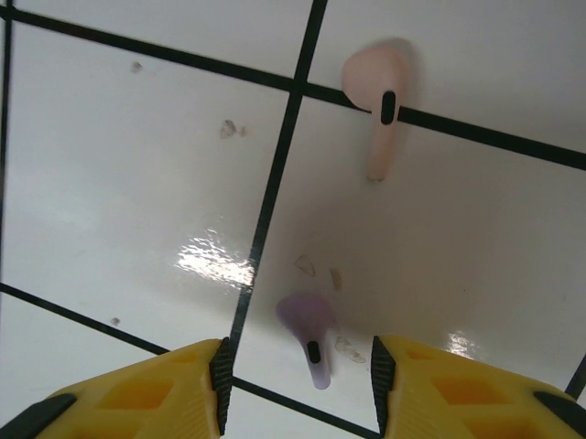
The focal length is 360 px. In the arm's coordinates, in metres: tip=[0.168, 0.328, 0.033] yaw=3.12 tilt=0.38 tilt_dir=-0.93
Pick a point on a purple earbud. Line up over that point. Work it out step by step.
Purple earbud: pixel (309, 334)
Spot straight below the gripper: (312, 330)
Gap right in the picture ≈ -0.001 m
Gap up in the picture ≈ -0.001 m
Picture right, in the arm's axes = (cos(yaw), sin(yaw)) = (cos(3.12), sin(3.12)) = (-1.000, 0.022)
Picture up, in the arm's axes = (-sin(yaw), cos(yaw)) = (-0.022, -1.000)
Move = gap right * picture right + gap up * picture up = -0.001 * (-1.000, 0.022) + (-0.001) * (-0.022, -1.000) = (0.001, 0.001) m
Target = tip + move = (0.168, 0.328) + (0.001, 0.001) = (0.169, 0.329) m
Length of the move = sqrt(0.001^2 + 0.001^2) = 0.001 m
Lined up before the move (within 0.02 m)? 0.001 < 0.02, so yes
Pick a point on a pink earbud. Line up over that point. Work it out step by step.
Pink earbud: pixel (377, 92)
Spot straight below the gripper: (312, 330)
Gap right in the picture ≈ 0.018 m
Gap up in the picture ≈ 0.067 m
Picture right, in the arm's axes = (cos(yaw), sin(yaw)) = (cos(3.12), sin(3.12)) = (-1.000, 0.022)
Picture up, in the arm's axes = (-sin(yaw), cos(yaw)) = (-0.022, -1.000)
Move = gap right * picture right + gap up * picture up = 0.018 * (-1.000, 0.022) + 0.067 * (-0.022, -1.000) = (-0.019, -0.067) m
Target = tip + move = (0.168, 0.328) + (-0.019, -0.067) = (0.149, 0.261) m
Length of the move = sqrt((-0.019)^2 + (-0.067)^2) = 0.070 m
Lined up before the move (within 0.02 m)? 0.070 >= 0.02, so no
